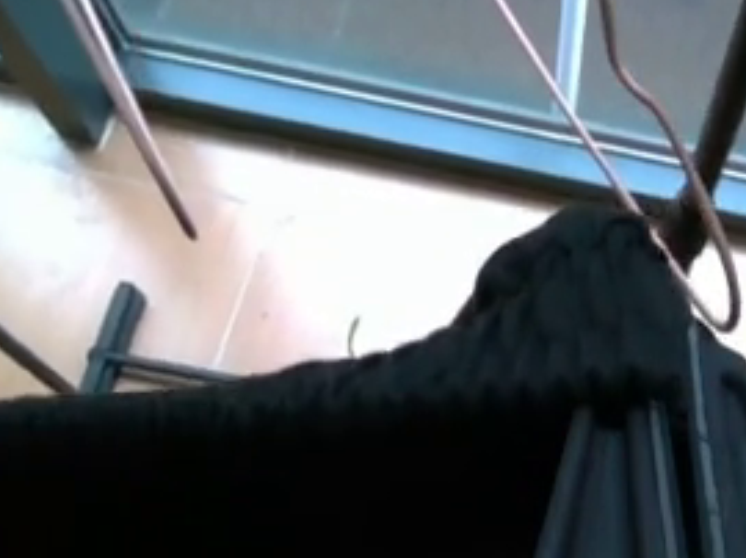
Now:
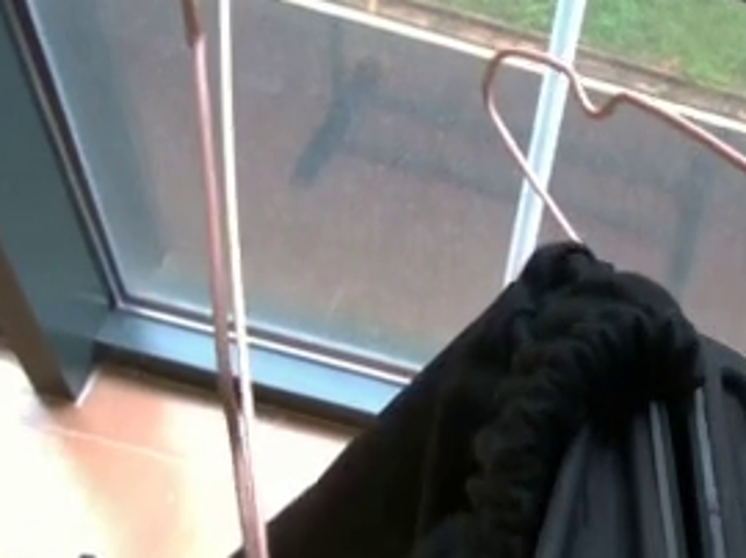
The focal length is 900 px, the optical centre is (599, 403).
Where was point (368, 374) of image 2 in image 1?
[379, 101]
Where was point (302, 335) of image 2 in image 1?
[310, 67]
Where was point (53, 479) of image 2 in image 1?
[88, 217]
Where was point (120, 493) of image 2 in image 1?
[149, 226]
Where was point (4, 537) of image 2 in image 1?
[52, 271]
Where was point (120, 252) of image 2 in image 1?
out of view
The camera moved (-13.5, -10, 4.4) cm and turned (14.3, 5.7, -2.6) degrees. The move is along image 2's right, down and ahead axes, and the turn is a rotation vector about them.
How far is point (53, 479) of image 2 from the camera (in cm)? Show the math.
Match in image 1: (88, 217)
Lens distortion: small
With the camera's turn undone = (88, 217) rotated by (-14.3, -5.7, 2.6) degrees = (-19, 414)
Shift in x = -19 − 53 = -72 px
Pixels from centre = -19 − 599 = -618 px
Depth = (focal length × move right − pixels from centre × move ahead) ÷ shift = (900 × (-13.5) − (-618) × 4.4) ÷ (-72) = (-12150 − (-2719.2)) ÷ (-72) = -9430.8 ÷ (-72) = 131.0 cm
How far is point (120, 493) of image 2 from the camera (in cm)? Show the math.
Match in image 1: (149, 226)
Lens distortion: small
With the camera's turn undone = (149, 226) rotated by (-14.3, -5.7, 2.6) degrees = (46, 427)
Shift in x = 46 − 120 = -74 px
Pixels from centre = 46 − 599 = -553 px
Depth = (focal length × move right − pixels from centre × move ahead) ÷ shift = (900 × (-13.5) − (-553) × 4.4) ÷ (-74) = (-12150 − (-2433.2)) ÷ (-74) = -9716.8 ÷ (-74) = 131.3 cm
